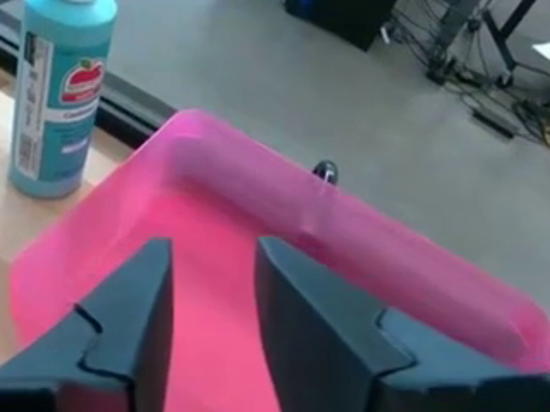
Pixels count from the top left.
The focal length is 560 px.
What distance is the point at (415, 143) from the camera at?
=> Around 226.4 centimeters.
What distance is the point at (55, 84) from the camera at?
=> Around 28.6 centimeters.
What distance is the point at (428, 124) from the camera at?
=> Around 240.6 centimeters.
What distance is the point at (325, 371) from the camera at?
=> Around 7.5 centimeters.
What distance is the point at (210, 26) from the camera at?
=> Around 235.3 centimeters.
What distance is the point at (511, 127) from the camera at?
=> Around 260.9 centimeters.
